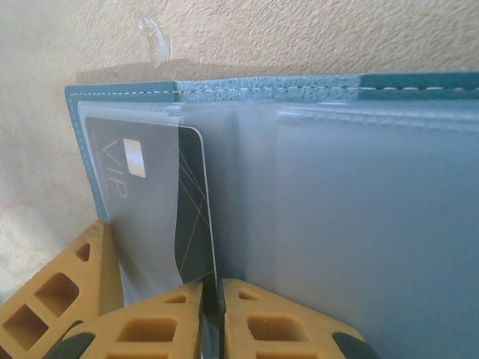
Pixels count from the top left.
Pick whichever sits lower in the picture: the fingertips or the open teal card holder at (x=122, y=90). the fingertips
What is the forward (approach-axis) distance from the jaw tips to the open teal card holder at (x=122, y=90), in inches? 1.4 in
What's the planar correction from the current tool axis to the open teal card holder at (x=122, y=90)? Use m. left by 0.029 m / up by 0.051 m
